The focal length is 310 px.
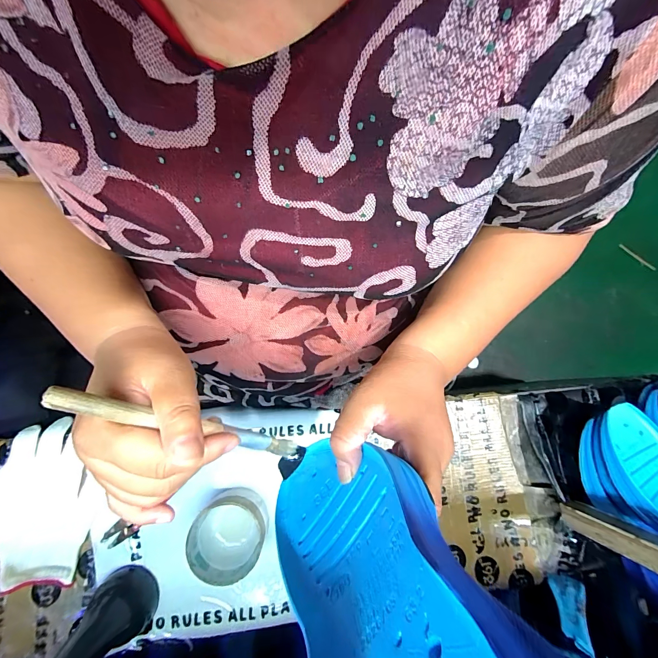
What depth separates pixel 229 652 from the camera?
1.336 ft

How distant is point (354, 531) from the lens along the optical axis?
17.6 centimetres

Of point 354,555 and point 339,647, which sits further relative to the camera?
point 354,555

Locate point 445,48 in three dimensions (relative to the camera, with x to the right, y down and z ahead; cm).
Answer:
(4.4, -10.6, 11.9)

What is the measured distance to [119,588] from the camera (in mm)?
356

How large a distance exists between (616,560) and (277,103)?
636 millimetres

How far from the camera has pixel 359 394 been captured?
223mm

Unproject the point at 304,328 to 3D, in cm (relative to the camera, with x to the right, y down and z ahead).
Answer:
(-2.1, 0.0, 26.7)

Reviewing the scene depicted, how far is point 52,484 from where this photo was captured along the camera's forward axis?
0.390m

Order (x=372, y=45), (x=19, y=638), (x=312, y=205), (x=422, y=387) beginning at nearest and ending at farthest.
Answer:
(x=372, y=45) → (x=312, y=205) → (x=422, y=387) → (x=19, y=638)

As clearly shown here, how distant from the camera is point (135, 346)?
20.0 cm

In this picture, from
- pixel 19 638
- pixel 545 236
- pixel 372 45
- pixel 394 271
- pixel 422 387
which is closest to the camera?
pixel 372 45

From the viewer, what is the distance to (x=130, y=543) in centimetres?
38.6

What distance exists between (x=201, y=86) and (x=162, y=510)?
240 millimetres

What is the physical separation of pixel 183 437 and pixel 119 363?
6.8cm

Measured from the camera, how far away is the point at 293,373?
302 millimetres

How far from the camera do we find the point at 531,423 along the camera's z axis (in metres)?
0.446

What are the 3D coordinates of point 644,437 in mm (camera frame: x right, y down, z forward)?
(388, 133, 387)

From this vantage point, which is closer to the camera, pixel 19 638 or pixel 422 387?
pixel 422 387

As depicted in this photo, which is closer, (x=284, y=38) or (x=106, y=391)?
(x=284, y=38)

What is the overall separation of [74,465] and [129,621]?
188mm

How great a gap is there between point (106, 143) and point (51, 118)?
2.4 centimetres

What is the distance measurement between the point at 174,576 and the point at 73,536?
0.131 meters
